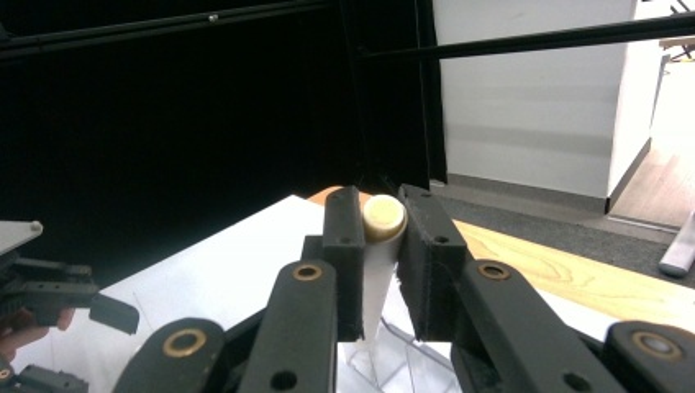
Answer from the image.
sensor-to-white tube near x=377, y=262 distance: 10.2 cm
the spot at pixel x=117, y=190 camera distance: 97.5 cm
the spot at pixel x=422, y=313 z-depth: 8.0 cm
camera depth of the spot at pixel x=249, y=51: 117.9 cm
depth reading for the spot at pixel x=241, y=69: 116.9 cm
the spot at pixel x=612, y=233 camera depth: 137.4 cm
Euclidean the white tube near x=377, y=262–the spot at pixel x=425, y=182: 140.4 cm
